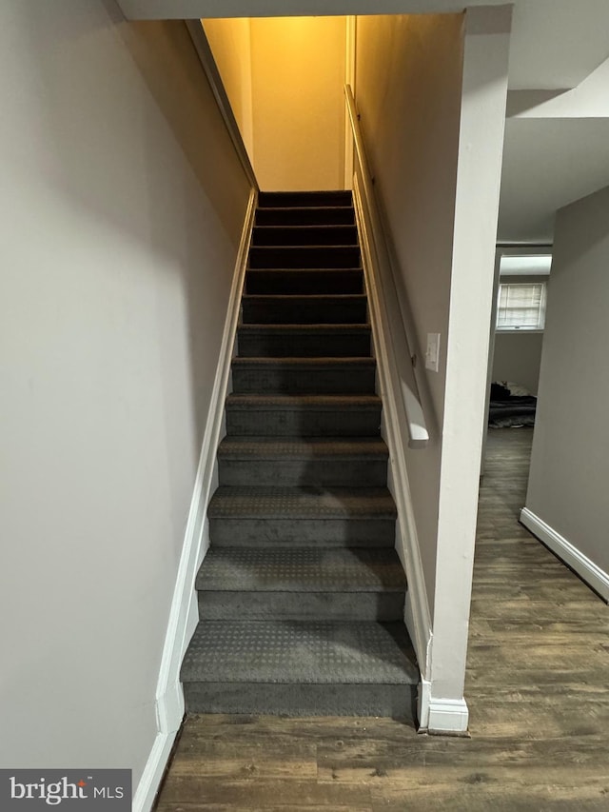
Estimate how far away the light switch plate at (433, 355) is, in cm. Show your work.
Edges: (433, 332), (431, 371)
True span ≈ 12.4 cm
Span in the image = sqrt((433 - 431)^2 + (371 - 332)^2) = 39 px
Focal length ≈ 400 px
Depth = focal length * true span / span in the image = 400 * 12.4 / 39 = 127.2 cm
